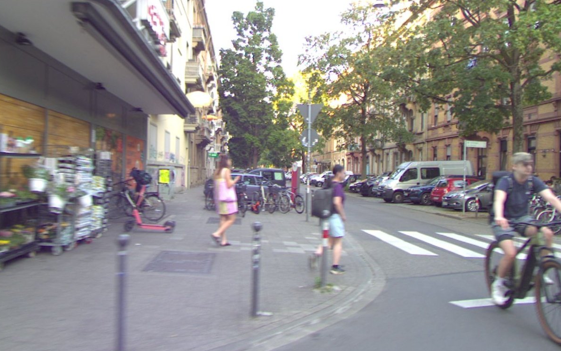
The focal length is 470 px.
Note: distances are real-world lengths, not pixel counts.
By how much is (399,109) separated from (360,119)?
514 centimetres

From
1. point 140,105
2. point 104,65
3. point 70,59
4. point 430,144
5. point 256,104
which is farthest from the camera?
point 430,144

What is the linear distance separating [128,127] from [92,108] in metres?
3.73

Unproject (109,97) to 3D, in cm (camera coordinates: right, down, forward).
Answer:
(-477, -212, 1250)

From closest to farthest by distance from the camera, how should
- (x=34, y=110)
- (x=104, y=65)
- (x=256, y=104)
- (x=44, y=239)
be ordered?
(x=44, y=239)
(x=34, y=110)
(x=104, y=65)
(x=256, y=104)

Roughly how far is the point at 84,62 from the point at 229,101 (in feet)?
69.7

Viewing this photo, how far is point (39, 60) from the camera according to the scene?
8052 millimetres

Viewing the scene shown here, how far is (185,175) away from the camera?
31.7 meters

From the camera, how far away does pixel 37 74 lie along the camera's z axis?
312 inches

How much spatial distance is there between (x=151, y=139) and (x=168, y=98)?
634 cm

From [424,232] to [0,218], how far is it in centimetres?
967

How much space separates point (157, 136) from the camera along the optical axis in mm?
20807

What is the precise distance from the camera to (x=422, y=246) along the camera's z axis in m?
10.2

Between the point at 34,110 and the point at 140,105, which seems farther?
the point at 140,105

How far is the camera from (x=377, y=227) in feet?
44.5

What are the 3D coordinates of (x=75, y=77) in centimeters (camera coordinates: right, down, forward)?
(-458, -212, 991)

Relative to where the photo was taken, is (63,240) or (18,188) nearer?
(18,188)

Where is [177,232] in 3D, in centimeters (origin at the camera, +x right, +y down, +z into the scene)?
(-225, 121, 997)

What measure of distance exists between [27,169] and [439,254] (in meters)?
7.34

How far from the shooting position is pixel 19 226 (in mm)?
6655

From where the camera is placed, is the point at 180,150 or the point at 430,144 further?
the point at 430,144

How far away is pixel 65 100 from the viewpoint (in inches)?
367

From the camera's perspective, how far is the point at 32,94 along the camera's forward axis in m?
7.68
